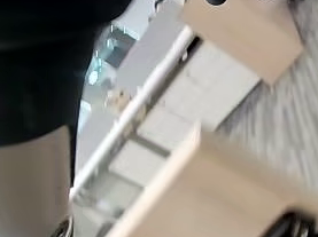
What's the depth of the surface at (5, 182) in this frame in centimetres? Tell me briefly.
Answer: Maybe 9.9 centimeters.
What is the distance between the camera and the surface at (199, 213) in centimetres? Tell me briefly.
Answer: Approximately 22.8 centimeters.
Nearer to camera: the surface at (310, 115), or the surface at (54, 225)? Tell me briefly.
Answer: The surface at (54, 225) is closer to the camera.
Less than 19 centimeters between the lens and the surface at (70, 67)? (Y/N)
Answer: Y.
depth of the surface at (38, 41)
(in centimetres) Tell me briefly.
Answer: The depth is 7.3 centimeters.
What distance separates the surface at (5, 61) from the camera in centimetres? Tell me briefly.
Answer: 7.3 centimeters.
